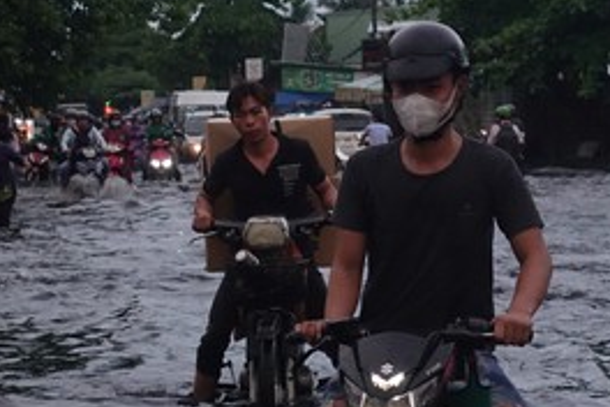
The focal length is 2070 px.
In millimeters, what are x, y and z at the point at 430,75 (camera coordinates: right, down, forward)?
(352, -359, 5783)

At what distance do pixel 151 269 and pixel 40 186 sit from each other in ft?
91.9

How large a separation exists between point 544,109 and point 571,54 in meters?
5.46

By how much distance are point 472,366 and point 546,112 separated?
49.9m

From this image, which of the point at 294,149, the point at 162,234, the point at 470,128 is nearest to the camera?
the point at 294,149

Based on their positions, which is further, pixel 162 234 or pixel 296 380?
pixel 162 234

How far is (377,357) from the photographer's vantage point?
17.9 feet

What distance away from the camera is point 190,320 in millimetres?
15402

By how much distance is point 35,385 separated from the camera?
38.9ft

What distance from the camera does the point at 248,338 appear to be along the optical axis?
10.3 meters

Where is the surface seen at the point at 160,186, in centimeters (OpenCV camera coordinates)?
(-311, -37, 4505)

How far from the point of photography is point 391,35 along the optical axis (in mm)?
5863

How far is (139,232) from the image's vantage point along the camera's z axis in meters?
27.0

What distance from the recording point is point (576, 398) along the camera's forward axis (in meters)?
10.9

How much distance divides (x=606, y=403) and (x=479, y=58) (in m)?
41.4

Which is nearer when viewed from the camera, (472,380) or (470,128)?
(472,380)

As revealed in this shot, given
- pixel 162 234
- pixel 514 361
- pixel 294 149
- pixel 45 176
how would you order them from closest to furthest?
pixel 294 149 < pixel 514 361 < pixel 162 234 < pixel 45 176

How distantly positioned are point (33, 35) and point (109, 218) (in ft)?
64.7

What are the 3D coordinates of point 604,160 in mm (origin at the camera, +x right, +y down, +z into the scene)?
(7582, -1088, 52157)

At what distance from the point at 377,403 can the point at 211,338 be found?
5.04m

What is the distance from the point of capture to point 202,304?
54.7 feet

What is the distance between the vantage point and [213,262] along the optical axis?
1072 centimetres
